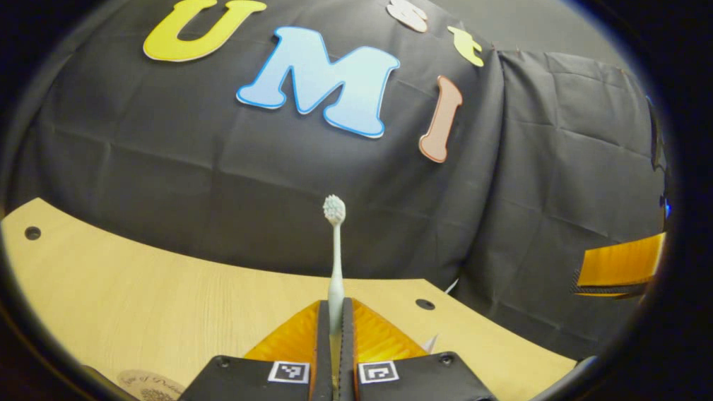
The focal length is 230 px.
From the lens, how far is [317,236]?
0.585m

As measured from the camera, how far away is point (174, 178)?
0.389 meters

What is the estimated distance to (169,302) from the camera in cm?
21.6

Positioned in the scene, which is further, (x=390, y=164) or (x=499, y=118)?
(x=499, y=118)

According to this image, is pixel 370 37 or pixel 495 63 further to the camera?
pixel 495 63

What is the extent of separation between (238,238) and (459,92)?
0.923m

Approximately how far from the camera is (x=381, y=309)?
16.71 inches

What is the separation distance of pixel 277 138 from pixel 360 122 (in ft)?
0.742

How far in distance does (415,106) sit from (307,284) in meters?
0.646

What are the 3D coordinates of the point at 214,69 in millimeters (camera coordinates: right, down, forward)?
(-326, -357, 371)

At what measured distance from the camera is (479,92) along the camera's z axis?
30.99 inches

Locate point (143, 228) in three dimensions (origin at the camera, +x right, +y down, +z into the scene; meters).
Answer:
(-0.511, 0.079, 0.361)

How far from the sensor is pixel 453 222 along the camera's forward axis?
30.15 inches

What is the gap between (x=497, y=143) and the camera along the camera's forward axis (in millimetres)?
774

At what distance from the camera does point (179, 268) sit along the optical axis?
0.309 meters

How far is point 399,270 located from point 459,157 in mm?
500

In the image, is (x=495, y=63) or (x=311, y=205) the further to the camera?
(x=495, y=63)

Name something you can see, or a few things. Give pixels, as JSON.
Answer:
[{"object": "round brown coaster", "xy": [151, 385]}, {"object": "pale toothbrush", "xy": [335, 250]}]
